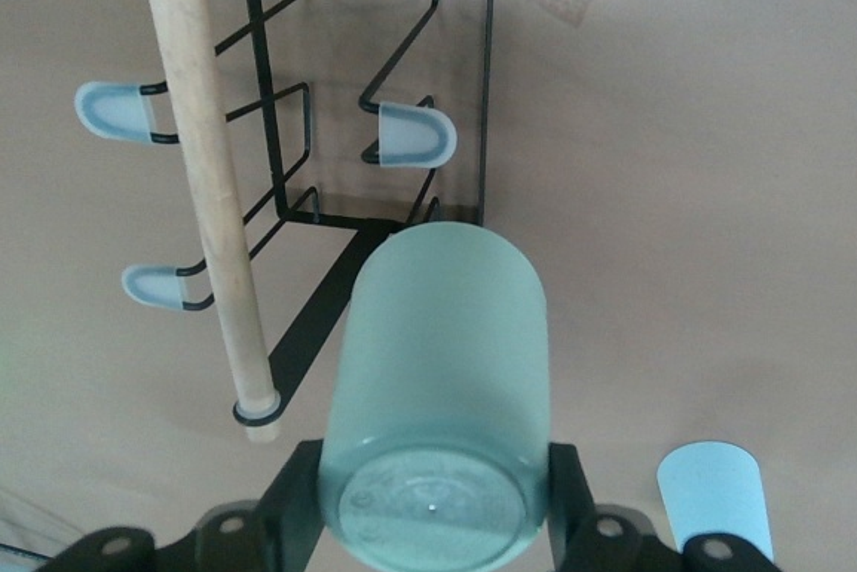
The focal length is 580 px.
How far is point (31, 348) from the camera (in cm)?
47.8
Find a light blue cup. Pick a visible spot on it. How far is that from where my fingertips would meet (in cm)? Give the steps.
Where the fingertips would meet: at (441, 471), depth ~ 16.4 cm
Light blue cup: at (434, 461), depth ~ 12.5 cm
Ahead = object depth - fingertip depth = 12.5 - 16.4 = -3.9 cm
Right of the fingertips ~ 0.1 cm
Down from the fingertips ~ -1.7 cm
Distance = sqrt(ahead**2 + right**2 + down**2) = sqrt((-3.9)**2 + 0.1**2 + (-1.7)**2) = 4.3 cm
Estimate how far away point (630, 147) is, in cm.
32.6
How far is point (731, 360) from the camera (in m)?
0.39
